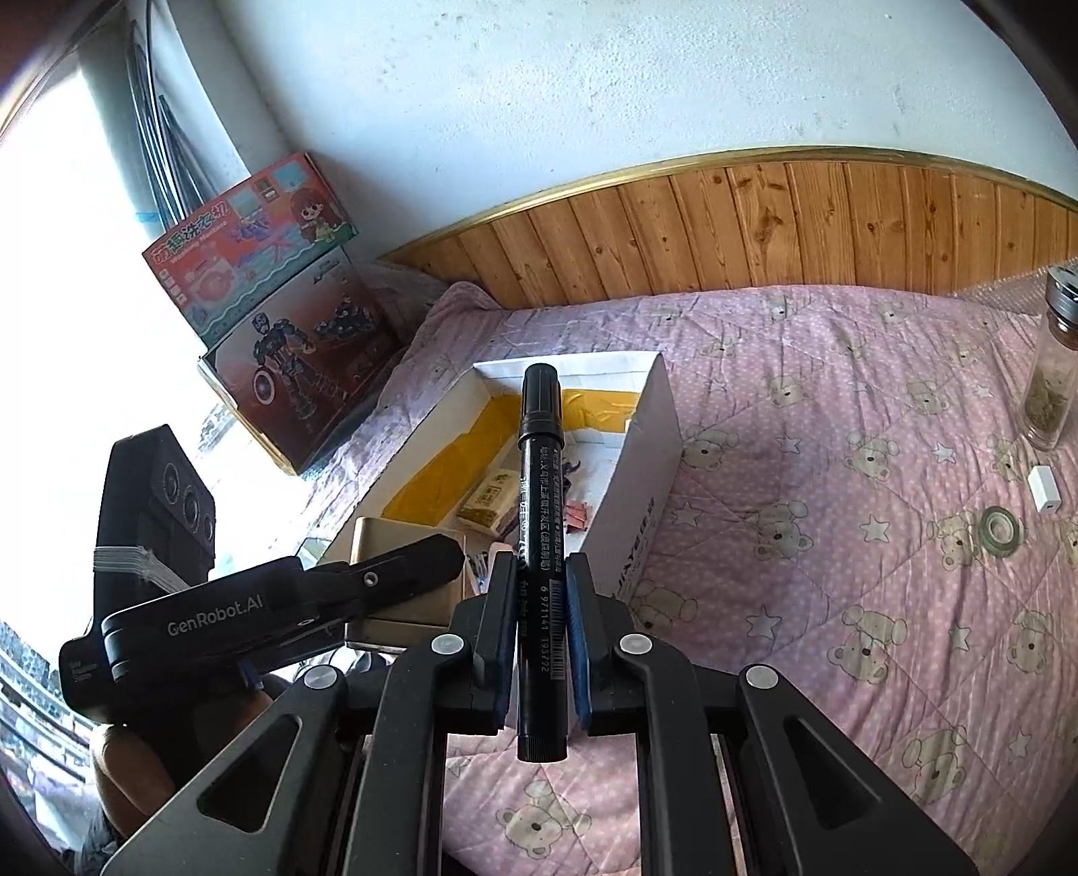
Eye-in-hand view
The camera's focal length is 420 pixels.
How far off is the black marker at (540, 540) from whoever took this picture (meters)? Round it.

0.12 m

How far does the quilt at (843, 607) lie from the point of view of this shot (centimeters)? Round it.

23 cm

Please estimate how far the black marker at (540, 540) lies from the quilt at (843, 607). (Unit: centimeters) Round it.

27 cm

